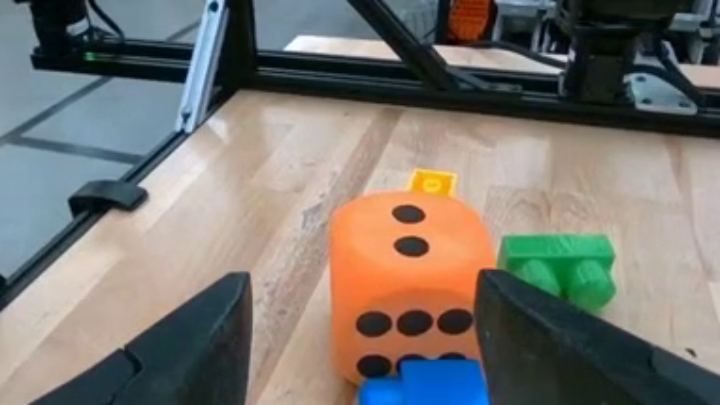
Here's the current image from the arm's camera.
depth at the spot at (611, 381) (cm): 6.9
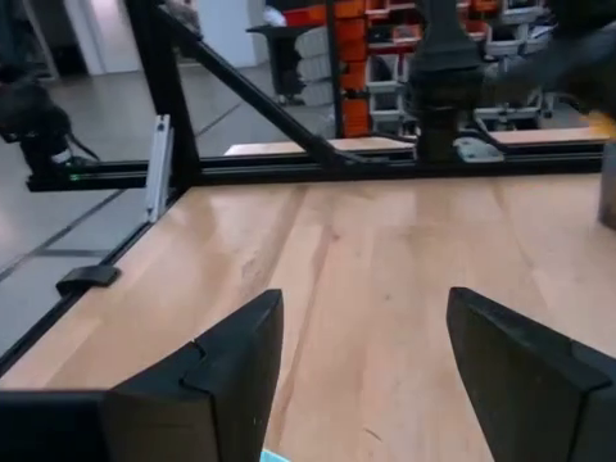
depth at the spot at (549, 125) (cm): 304.2
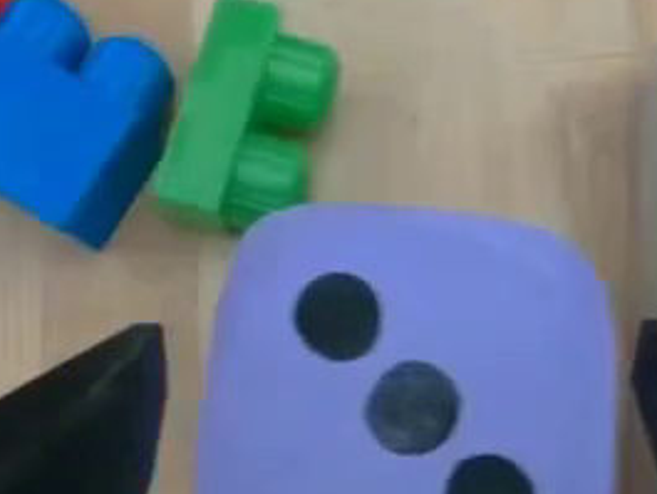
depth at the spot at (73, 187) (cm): 21.6
